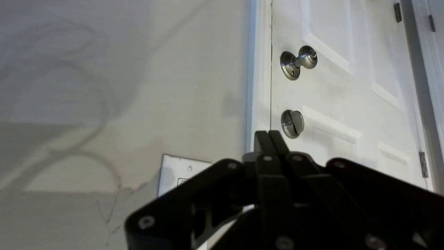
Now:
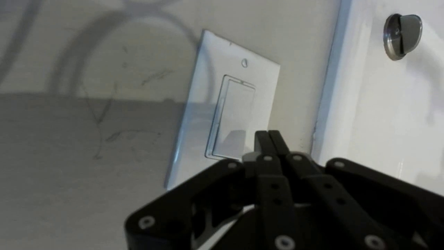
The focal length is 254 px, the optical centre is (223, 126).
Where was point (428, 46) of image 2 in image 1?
[317, 122]
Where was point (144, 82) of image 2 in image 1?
[131, 194]
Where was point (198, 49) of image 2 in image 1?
[161, 166]
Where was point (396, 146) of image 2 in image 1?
hidden
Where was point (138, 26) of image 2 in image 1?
[126, 163]
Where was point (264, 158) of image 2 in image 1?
on the gripper
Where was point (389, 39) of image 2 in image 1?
[285, 126]
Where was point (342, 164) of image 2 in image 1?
on the gripper
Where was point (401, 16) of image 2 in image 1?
[290, 111]
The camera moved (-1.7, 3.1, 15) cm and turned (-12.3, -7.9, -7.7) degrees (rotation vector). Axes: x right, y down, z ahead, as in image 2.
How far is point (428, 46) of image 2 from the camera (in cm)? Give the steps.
Match in image 1: (317, 122)
Lens distortion: small
Corrected for the turn = (317, 122) rotated by (12.3, 7.9, 7.7) degrees = (365, 81)
Shift in x = 365 - 428 = -63 px
Pixels from centre = 365 - 223 = 142 px
Depth = (focal length × move right - pixels from centre × move ahead) / shift = (254 × (-1.7) - 142 × 15) / (-63) = (-431.8 - 2130) / (-63) = -2561.8 / (-63) = 40.7 cm
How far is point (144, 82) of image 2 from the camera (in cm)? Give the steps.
Match in image 1: (131, 194)
Lens distortion: small
Corrected for the turn = (131, 194) rotated by (12.3, 7.9, 7.7) degrees = (167, 127)
Shift in y = 127 - 82 = 45 px
Pixels from centre = 127 - 126 = 1 px
Depth = (focal length × move down - pixels from centre × move ahead) / shift = (254 × 3.1 - 1 × 15) / 45 = (787.4 - 15) / 45 = 772.4 / 45 = 17.2 cm
